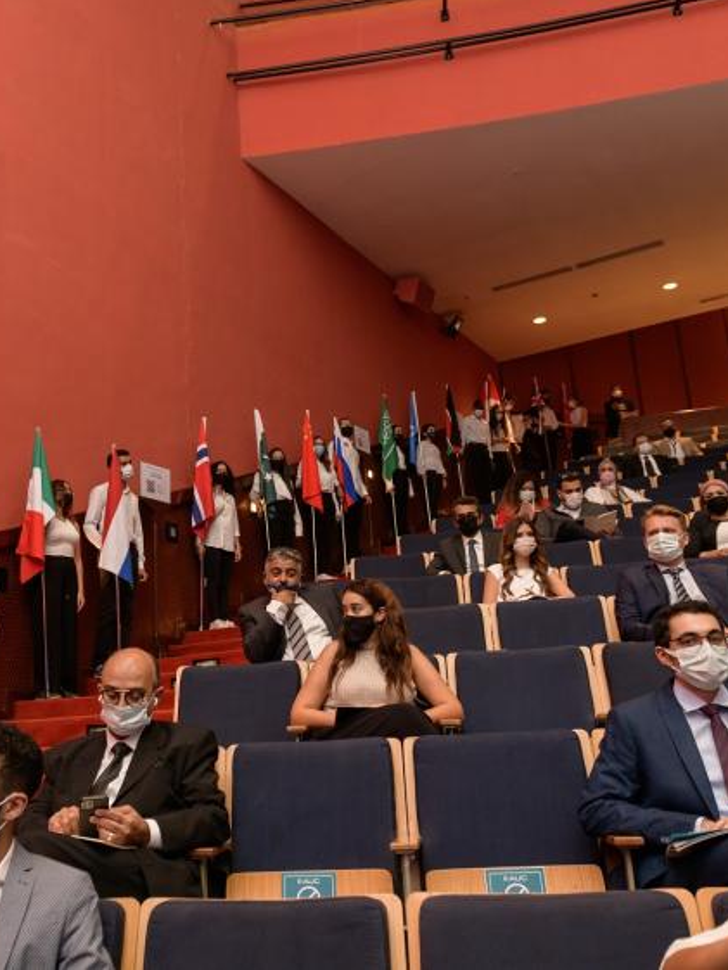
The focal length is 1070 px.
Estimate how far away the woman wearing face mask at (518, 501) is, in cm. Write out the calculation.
Edges: (533, 477), (497, 529)
Real size ≈ 35.2 cm
Apparent size = √((533 - 497)² + (529 - 477)²) = 63 px
Distance from the camera = focal length × real size / apparent size = 1070 × 35.2 / 63 = 597.8 cm
